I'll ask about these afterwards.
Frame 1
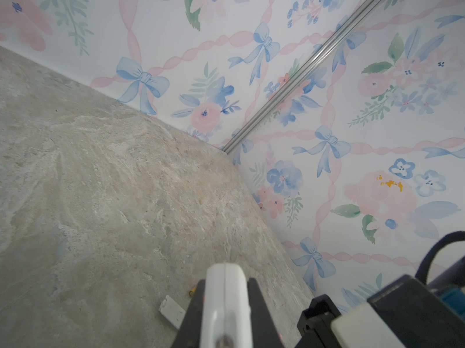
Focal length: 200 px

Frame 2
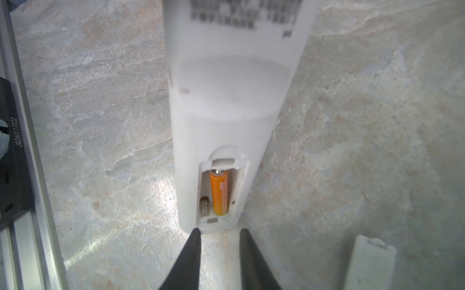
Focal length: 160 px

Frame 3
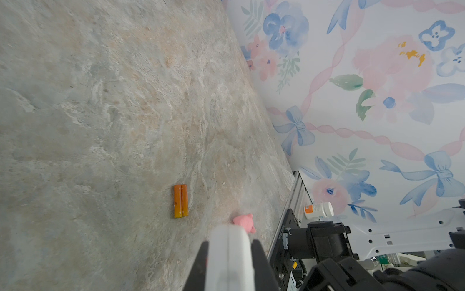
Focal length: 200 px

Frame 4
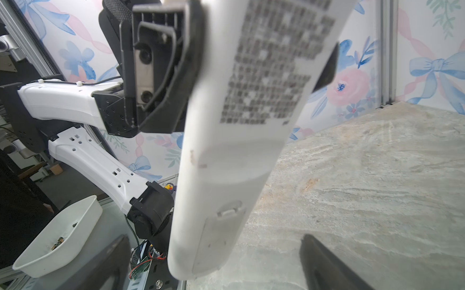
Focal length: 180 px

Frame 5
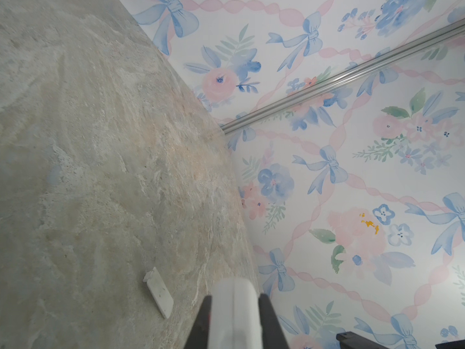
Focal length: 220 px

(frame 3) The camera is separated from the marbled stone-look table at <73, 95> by 22 cm.
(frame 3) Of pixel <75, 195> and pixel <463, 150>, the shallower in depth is pixel <75, 195>.
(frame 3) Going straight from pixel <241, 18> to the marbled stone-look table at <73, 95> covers 63 cm.
